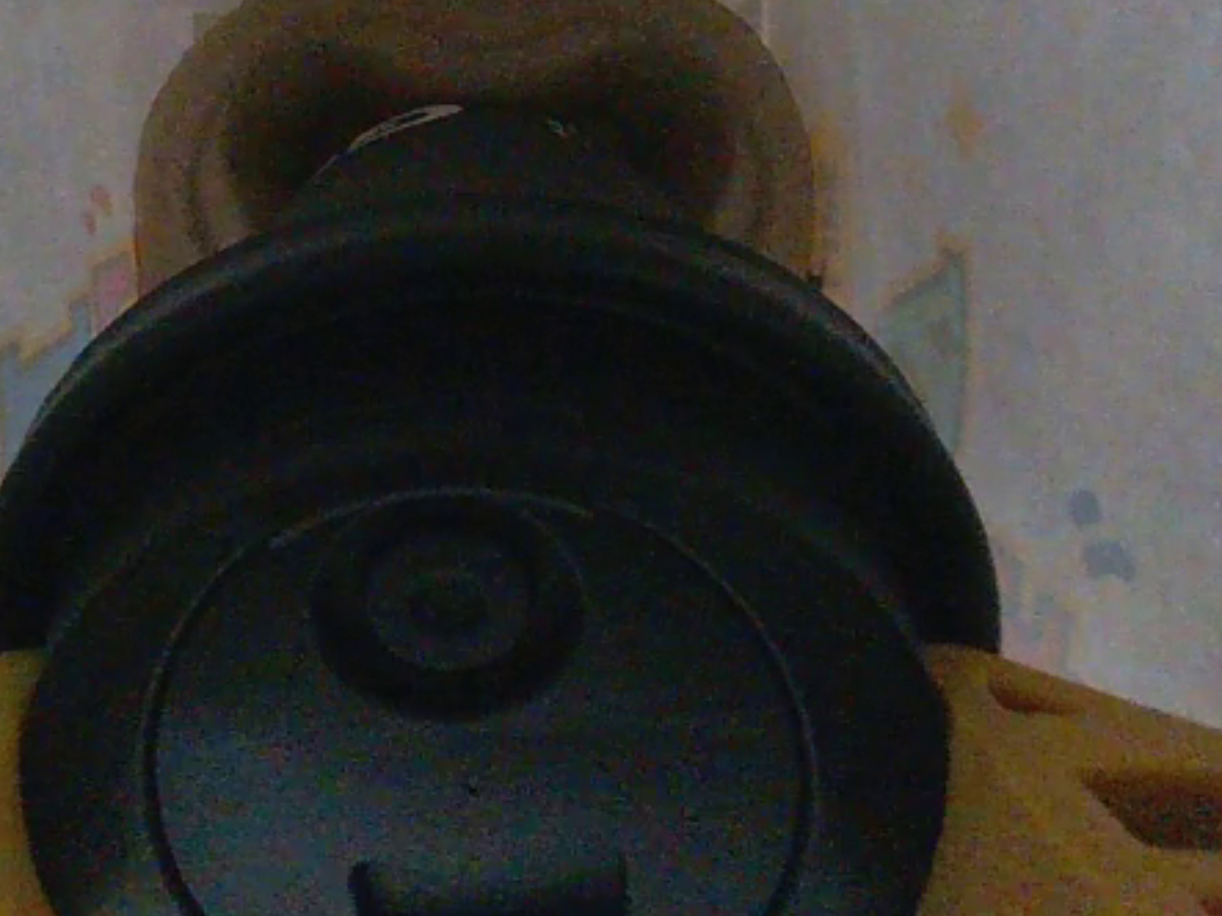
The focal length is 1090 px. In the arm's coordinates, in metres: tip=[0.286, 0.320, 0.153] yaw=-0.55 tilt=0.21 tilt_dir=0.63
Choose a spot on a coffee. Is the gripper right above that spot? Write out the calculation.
Coffee: pixel (481, 475)
Spot straight below the gripper: (484, 721)
Error right in the picture ≈ -0.001 m
Error up in the picture ≈ 0.031 m
Picture right, in the arm's axes = (cos(yaw), sin(yaw)) = (cos(-0.55), sin(-0.55)) = (0.853, -0.523)
Picture up, in the arm's axes = (-sin(yaw), cos(yaw)) = (0.523, 0.853)
Move = error right × picture right + error up × picture up = -0.001 × (0.853, -0.523) + 0.031 × (0.523, 0.853) = (0.015, 0.027) m
Goal = tip + move = (0.286, 0.320) + (0.015, 0.027) = (0.301, 0.347) m
Length of the move = √(0.015² + 0.027²) = 0.031 m
Lined up (within 0.02 m)? 0.031 ≥ 0.02, so no
